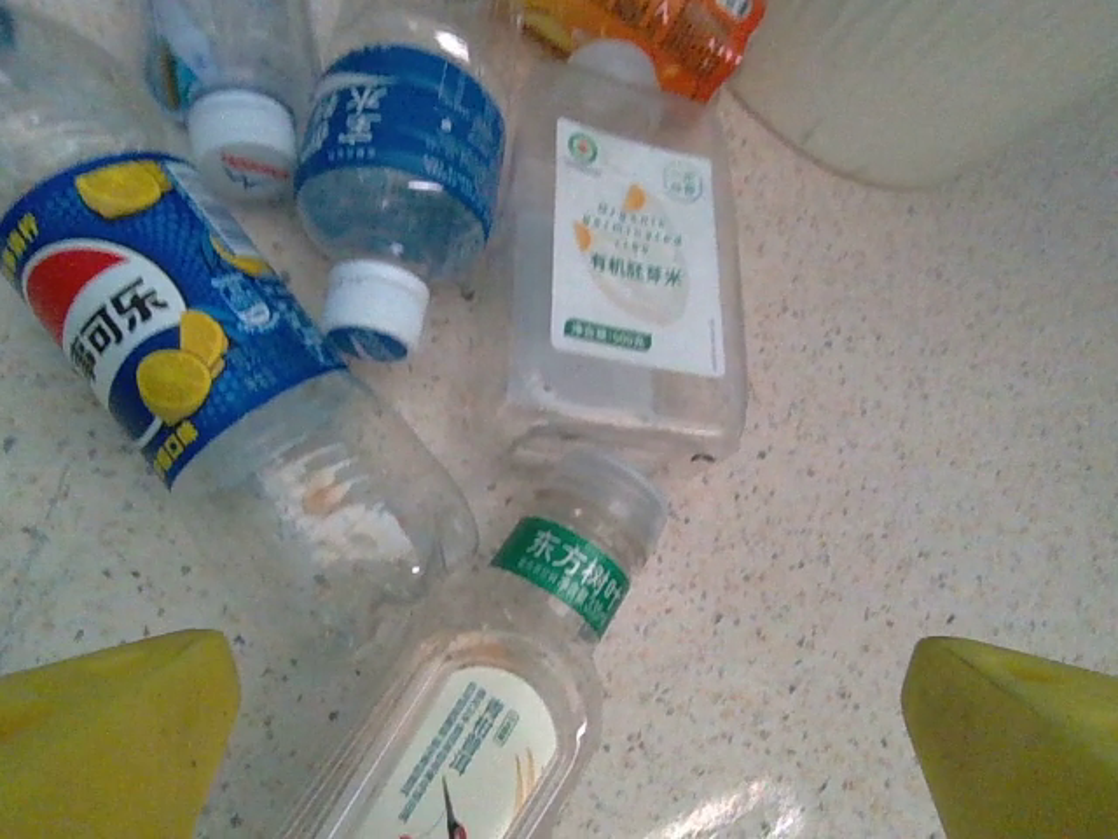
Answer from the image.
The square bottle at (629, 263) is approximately 8 cm in width.
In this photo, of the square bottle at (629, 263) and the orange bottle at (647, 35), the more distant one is the orange bottle.
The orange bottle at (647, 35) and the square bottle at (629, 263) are 11 cm apart.
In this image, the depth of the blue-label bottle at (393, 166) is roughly 19 cm.
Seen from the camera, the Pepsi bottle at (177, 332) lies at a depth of 16 cm.
